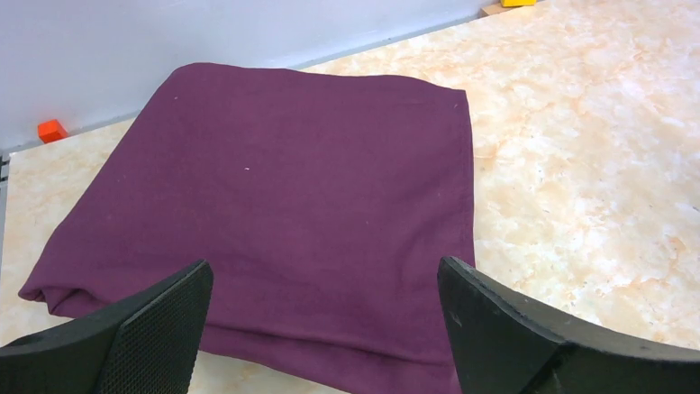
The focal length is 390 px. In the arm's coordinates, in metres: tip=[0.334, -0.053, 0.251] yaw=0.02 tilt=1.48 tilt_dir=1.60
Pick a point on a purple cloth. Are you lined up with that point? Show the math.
Purple cloth: pixel (287, 175)
Where the gripper would land if lowered vertically: (341, 369)
Offset right in the picture ≈ -0.049 m
Offset up in the picture ≈ 0.189 m
Picture right, in the arm's axes = (cos(yaw), sin(yaw)) = (cos(0.02), sin(0.02)) = (1.000, 0.020)
Picture up, in the arm's axes = (-sin(yaw), cos(yaw)) = (-0.020, 1.000)
Move = offset right × picture right + offset up × picture up = -0.049 × (1.000, 0.020) + 0.189 × (-0.020, 1.000) = (-0.053, 0.188) m
Goal = tip + move = (0.334, -0.053) + (-0.053, 0.188) = (0.281, 0.135) m
Length of the move = √((-0.053)² + 0.188²) = 0.195 m
Lined up (within 0.02 m)? 0.195 ≥ 0.02, so no
